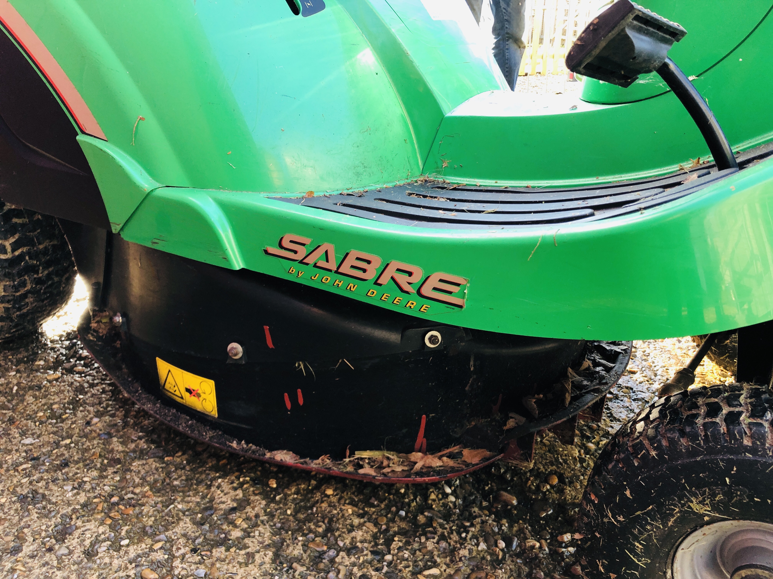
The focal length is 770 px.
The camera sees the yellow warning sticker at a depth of 1.025 m.
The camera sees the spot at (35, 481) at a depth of 1.072 m.
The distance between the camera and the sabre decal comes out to 0.796 m.
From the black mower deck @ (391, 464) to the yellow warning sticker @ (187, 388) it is 0.292 m.
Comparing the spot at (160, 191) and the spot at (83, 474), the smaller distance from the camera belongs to the spot at (160, 191).
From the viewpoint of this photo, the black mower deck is 0.959 m away.
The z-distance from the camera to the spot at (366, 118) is 0.977 m.
